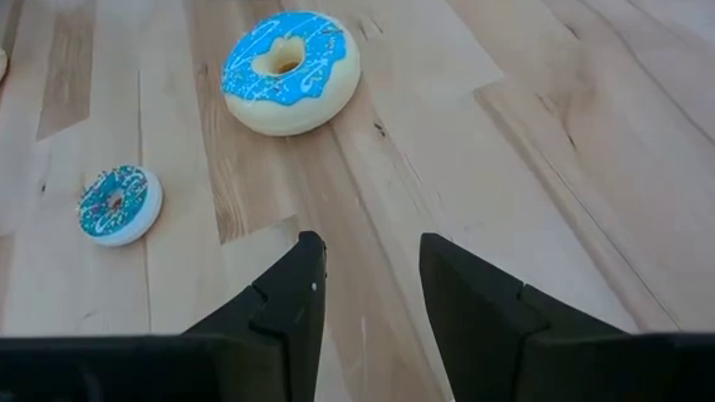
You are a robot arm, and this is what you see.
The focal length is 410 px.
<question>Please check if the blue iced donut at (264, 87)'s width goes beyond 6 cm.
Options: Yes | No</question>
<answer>Yes</answer>
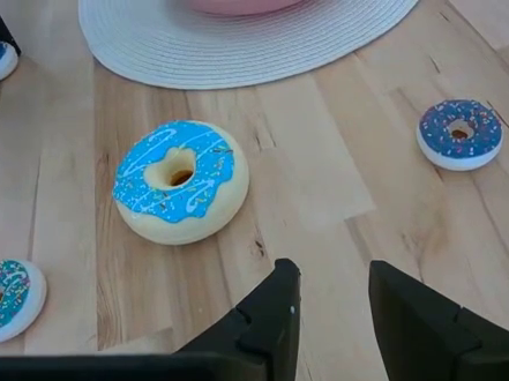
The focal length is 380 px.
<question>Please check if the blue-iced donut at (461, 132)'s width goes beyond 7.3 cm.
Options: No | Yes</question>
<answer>No</answer>
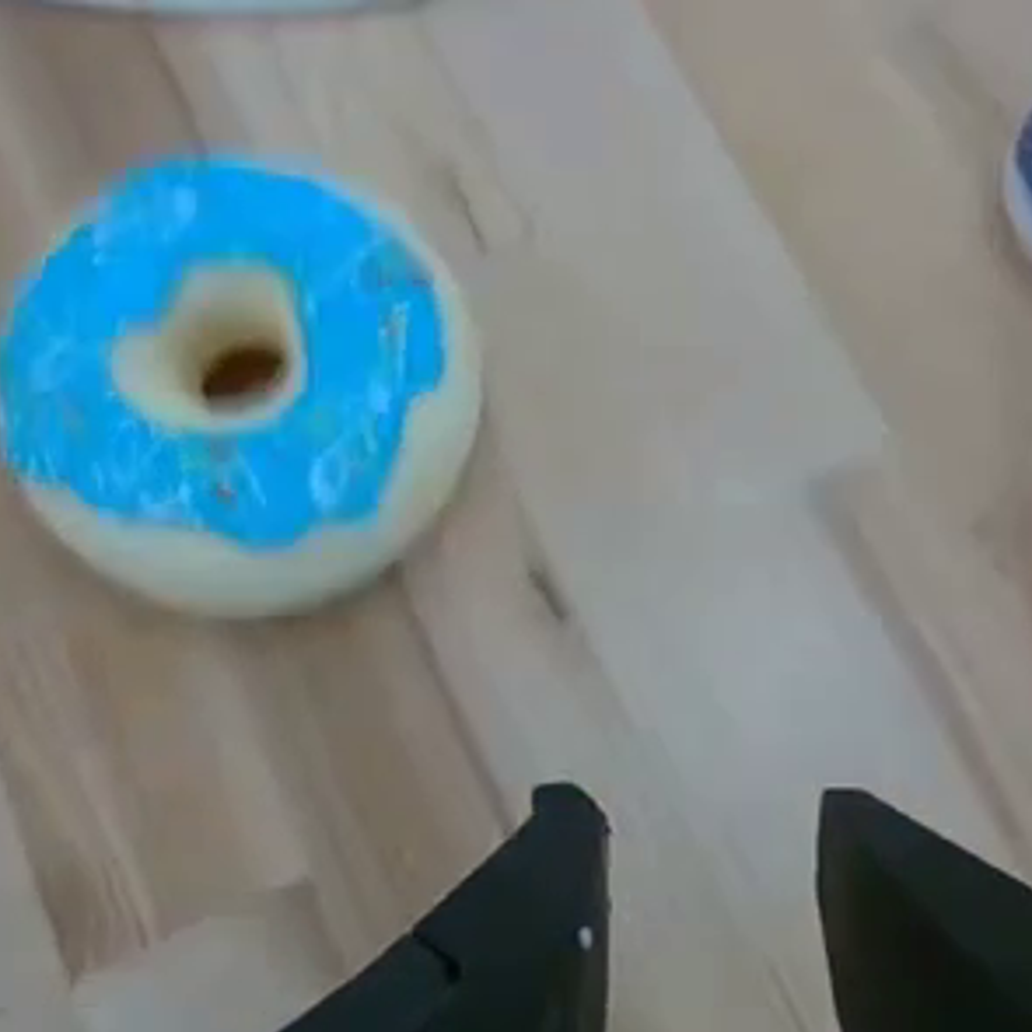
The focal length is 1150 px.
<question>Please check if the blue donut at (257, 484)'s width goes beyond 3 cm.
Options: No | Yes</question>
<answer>Yes</answer>
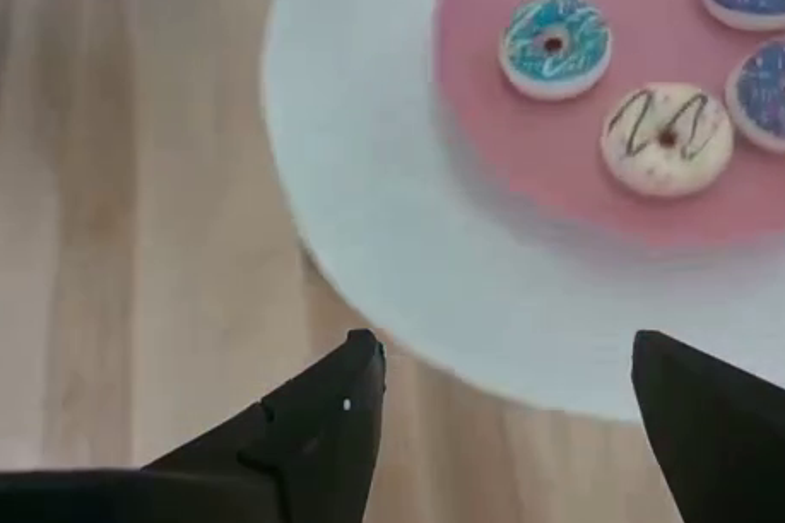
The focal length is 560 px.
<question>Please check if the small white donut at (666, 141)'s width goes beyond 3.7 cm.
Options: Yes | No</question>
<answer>Yes</answer>
